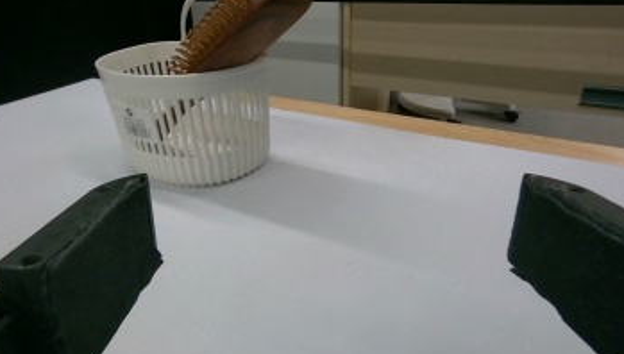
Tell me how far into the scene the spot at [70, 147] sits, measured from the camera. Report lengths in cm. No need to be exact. 42 cm.
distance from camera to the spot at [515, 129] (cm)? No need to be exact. 182 cm.
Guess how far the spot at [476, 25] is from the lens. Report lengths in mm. 1270 mm.
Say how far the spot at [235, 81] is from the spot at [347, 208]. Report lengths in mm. 132 mm.
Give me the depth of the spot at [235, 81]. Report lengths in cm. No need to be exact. 30 cm.
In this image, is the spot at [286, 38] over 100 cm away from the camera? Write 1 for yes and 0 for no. 1
